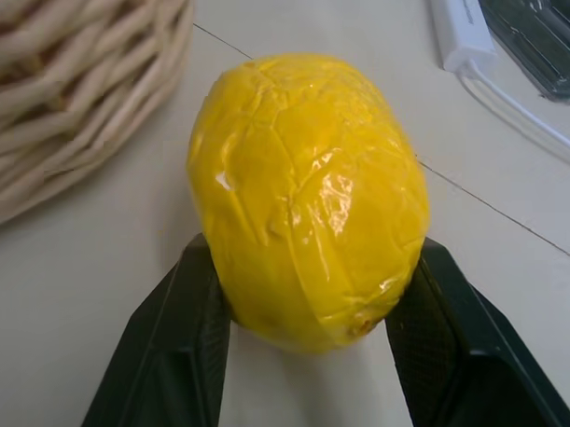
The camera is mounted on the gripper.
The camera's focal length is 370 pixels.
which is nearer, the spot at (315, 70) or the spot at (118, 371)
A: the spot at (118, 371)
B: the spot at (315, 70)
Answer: A: the spot at (118, 371)
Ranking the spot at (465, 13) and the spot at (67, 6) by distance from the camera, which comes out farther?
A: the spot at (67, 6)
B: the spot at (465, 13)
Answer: B: the spot at (465, 13)
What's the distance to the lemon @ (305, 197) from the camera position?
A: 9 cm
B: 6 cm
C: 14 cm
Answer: B: 6 cm
